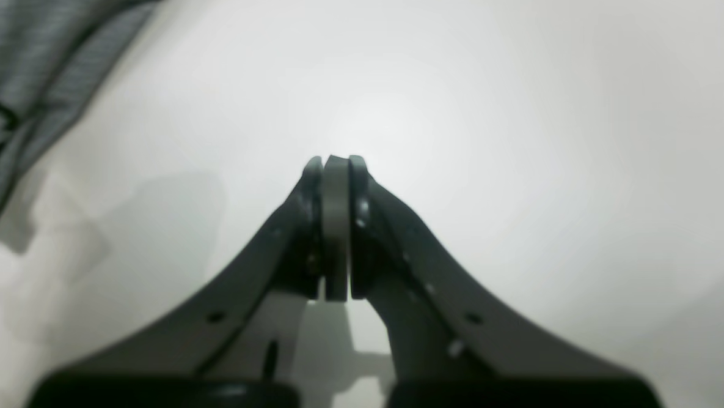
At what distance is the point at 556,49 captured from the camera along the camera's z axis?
219mm

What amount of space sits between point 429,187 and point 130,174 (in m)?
0.173

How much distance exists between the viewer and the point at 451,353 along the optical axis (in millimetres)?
56

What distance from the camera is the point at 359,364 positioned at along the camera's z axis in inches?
8.03

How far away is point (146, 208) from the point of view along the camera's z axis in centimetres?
18.8

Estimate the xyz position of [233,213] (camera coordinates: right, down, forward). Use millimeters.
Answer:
(-74, 5, 194)

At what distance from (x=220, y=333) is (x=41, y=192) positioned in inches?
7.90

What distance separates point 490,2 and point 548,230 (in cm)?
15.3

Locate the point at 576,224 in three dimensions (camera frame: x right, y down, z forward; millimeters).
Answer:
(143, 14, 222)

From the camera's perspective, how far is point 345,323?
20.1 centimetres

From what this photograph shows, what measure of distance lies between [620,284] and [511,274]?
8.1 cm

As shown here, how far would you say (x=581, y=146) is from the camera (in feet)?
0.730

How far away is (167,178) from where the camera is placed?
0.619 feet

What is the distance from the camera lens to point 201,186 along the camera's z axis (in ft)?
0.627

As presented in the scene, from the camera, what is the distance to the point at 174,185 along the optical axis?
7.45 inches

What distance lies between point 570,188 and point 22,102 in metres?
0.328

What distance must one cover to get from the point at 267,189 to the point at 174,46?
0.096 m

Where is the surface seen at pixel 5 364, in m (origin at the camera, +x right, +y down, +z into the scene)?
(-0.194, 0.088, 0.181)
